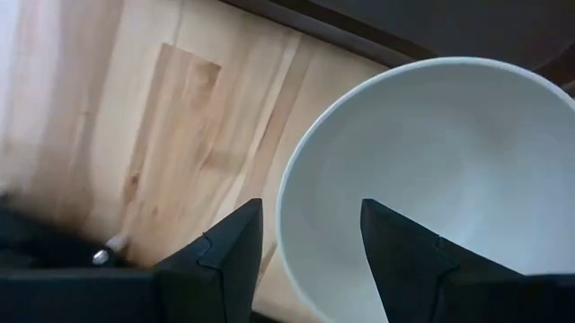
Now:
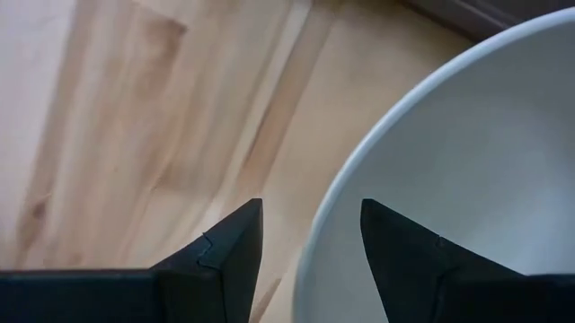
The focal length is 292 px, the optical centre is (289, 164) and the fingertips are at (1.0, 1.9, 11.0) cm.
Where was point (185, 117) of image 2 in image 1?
[220, 120]
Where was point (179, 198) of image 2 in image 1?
[217, 172]
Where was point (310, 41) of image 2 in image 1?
[296, 72]
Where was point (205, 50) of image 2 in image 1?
[232, 79]
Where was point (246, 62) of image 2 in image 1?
[257, 85]
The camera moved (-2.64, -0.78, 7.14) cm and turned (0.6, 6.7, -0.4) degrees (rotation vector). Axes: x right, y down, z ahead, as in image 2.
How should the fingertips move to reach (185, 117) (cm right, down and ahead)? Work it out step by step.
Same point in image 1: (220, 120)
Lens distortion: small
Without the rotation = (220, 120) rotated by (-0.6, -6.7, 0.4) degrees = (183, 121)
Shift in y = 121 - 117 = 4 px, too small to triangulate
Depth by eye: about 12.9 cm
Right of the camera = (x - centre x) * depth / focal length = (185 - 289) * 12.9 / 292 = -4.6 cm
Down from the camera = (y - centre y) * depth / focal length = (117 - 164) * 12.9 / 292 = -2.1 cm
From the fingertips = (right, down, depth) - fingertips = (-4.6, -2.1, 12.9) - (1.0, 1.9, 11.0) = (-5.6, -4.0, 1.9) cm
Between the fingers? no
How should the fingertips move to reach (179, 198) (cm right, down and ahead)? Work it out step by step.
Same point in image 1: (217, 172)
Lens distortion: small
Without the rotation = (217, 172) rotated by (-0.6, -6.7, 0.4) degrees = (179, 175)
Shift in y = 175 - 198 = -23 px
Pixels from centre = 175 - 164 = 11 px
Depth = (focal length * move down - pixels from centre * move ahead) / shift = (292 * (-0.78) - 11 * 7.14) / (-23) = (-227.76 - 78.54) / (-23) = -306.3 / (-23) = 13.3 cm
Right of the camera = (x - centre x) * depth / focal length = (179 - 289) * 13.3 / 292 = -5.0 cm
Down from the camera = (y - centre y) * depth / focal length = (198 - 164) * 13.3 / 292 = 1.5 cm
From the fingertips = (right, down, depth) - fingertips = (-5.0, 1.5, 13.3) - (1.0, 1.9, 11.0) = (-6.0, -0.4, 2.3) cm
Between the fingers? no
